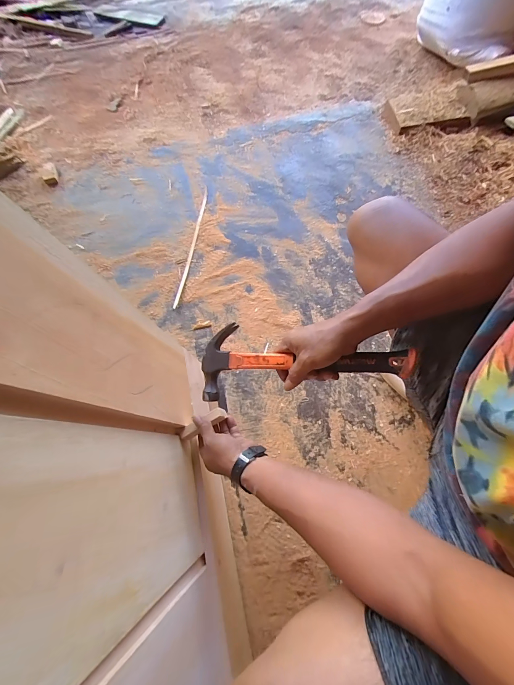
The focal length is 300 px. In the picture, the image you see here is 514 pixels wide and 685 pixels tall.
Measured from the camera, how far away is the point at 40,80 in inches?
53.86

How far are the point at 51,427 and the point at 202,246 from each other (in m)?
0.79

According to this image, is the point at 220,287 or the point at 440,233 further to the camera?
the point at 220,287

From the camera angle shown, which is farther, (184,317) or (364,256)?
(184,317)

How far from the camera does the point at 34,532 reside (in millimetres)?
225

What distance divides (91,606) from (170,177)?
1.16 m

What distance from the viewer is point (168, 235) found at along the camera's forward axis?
3.215ft

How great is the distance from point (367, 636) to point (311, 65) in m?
1.89

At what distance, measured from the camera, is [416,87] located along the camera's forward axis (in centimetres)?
125.6

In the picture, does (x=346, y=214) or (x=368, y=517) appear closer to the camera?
(x=368, y=517)

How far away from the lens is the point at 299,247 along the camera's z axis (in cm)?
93.6

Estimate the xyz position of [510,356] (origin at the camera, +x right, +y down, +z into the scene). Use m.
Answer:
(0.195, 0.010, 0.227)

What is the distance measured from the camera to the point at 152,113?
122.6 cm

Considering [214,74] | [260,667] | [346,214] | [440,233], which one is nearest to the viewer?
[260,667]

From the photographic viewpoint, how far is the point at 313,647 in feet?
0.96

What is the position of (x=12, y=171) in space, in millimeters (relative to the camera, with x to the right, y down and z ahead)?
(-908, -635, 1086)

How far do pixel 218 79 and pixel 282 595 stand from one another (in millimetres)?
1822

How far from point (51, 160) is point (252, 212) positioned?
0.81 meters

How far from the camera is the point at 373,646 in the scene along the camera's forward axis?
0.904 feet

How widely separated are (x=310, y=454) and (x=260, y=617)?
326 mm

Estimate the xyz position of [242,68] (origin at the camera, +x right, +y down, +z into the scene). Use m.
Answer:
(-0.065, -1.263, 1.333)

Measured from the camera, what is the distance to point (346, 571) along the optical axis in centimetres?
31.0

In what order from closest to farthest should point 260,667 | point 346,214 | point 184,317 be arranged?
point 260,667 < point 184,317 < point 346,214
